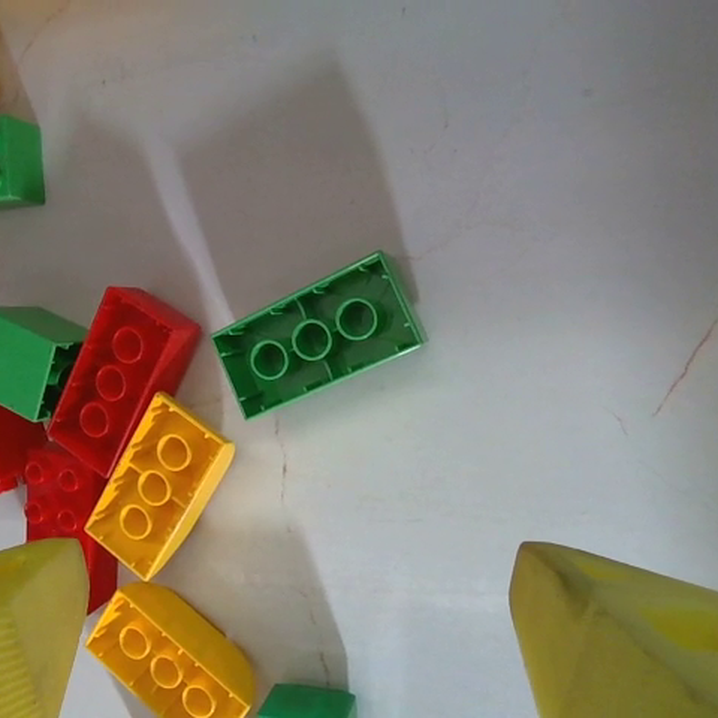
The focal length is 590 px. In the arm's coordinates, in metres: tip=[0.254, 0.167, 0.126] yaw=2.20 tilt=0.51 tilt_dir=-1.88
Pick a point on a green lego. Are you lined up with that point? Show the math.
Green lego: pixel (23, 347)
Going straight down, the gripper lands at: (403, 437)
Offset right in the picture ≈ -0.133 m
Offset up in the picture ≈ 0.030 m
Picture right, in the arm's axes = (cos(yaw), sin(yaw)) = (cos(2.20), sin(2.20)) = (-0.589, 0.808)
Picture up, in the arm's axes = (-sin(yaw), cos(yaw)) = (-0.808, -0.589)
Move = offset right × picture right + offset up × picture up = -0.133 × (-0.589, 0.808) + 0.030 × (-0.808, -0.589) = (0.054, -0.125) m
Goal = tip + move = (0.254, 0.167) + (0.054, -0.125) = (0.308, 0.042) m
Length of the move = √(0.054² + (-0.125)²) = 0.136 m
Lined up (within 0.02 m)? 0.136 ≥ 0.02, so no
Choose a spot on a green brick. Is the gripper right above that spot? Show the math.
Green brick: pixel (349, 322)
Going straight down, the gripper lands at: (403, 437)
Offset right in the picture ≈ -0.015 m
Offset up in the picture ≈ 0.039 m
Picture right, in the arm's axes = (cos(yaw), sin(yaw)) = (cos(2.20), sin(2.20)) = (-0.589, 0.808)
Picture up, in the arm's axes = (-sin(yaw), cos(yaw)) = (-0.808, -0.589)
Move = offset right × picture right + offset up × picture up = -0.015 × (-0.589, 0.808) + 0.039 × (-0.808, -0.589) = (-0.023, -0.035) m
Goal = tip + move = (0.254, 0.167) + (-0.023, -0.035) = (0.231, 0.132) m
Length of the move = √((-0.023)² + (-0.035)²) = 0.042 m
Lined up (within 0.02 m)? 0.042 ≥ 0.02, so no
